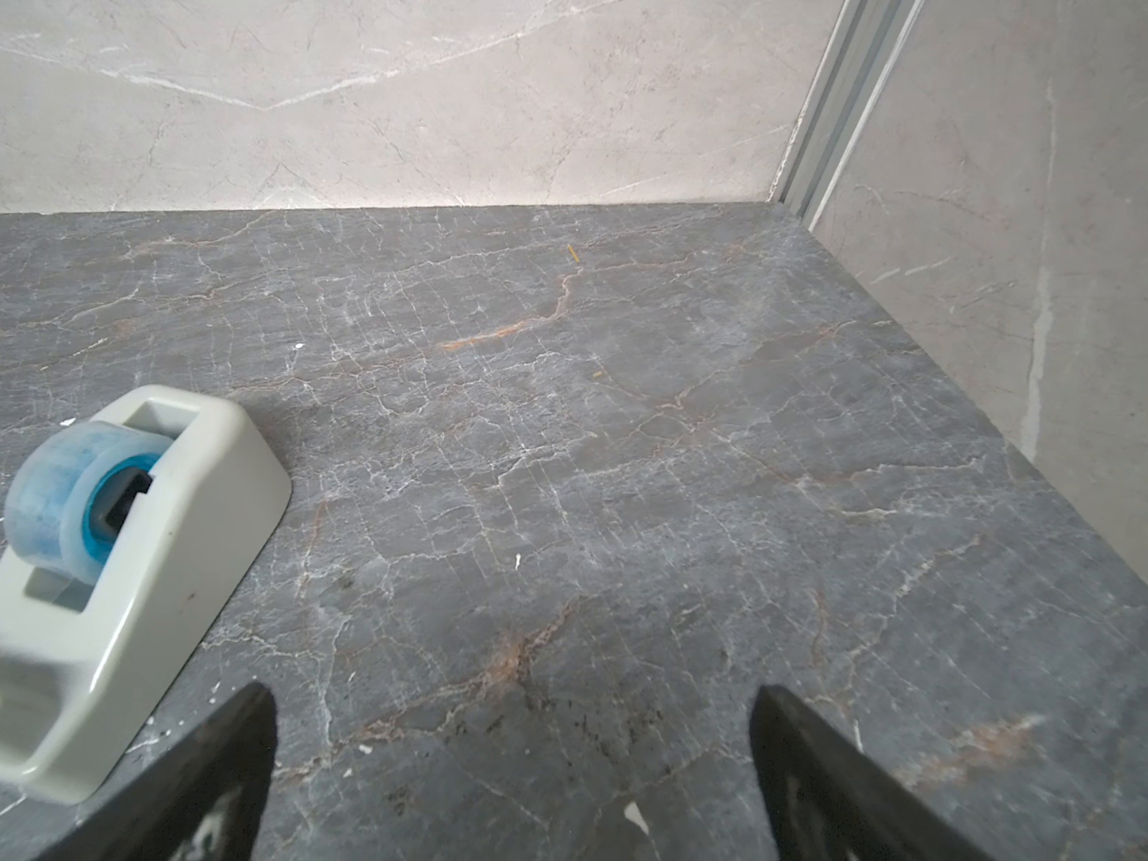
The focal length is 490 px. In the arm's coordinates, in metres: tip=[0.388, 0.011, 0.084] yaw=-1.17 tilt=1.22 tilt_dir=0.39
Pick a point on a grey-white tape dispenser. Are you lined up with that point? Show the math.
Grey-white tape dispenser: at (102, 588)
Spot straight below the gripper: (505, 784)
Gap right in the image ≈ -0.123 m
Gap up in the image ≈ 0.041 m
Image right, in the arm's axes = (cos(yaw), sin(yaw)) = (cos(-1.17), sin(-1.17)) = (0.390, -0.921)
Image up, in the arm's axes = (-sin(yaw), cos(yaw)) = (0.921, 0.390)
Move = gap right × image right + gap up × image up = -0.123 × (0.390, -0.921) + 0.041 × (0.921, 0.390) = (-0.010, 0.129) m
Goal = tip + move = (0.388, 0.011) + (-0.010, 0.129) = (0.378, 0.140) m
Distance to move = √((-0.010)² + 0.129²) = 0.129 m
Lined up (within 0.02 m)? 0.129 ≥ 0.02, so no
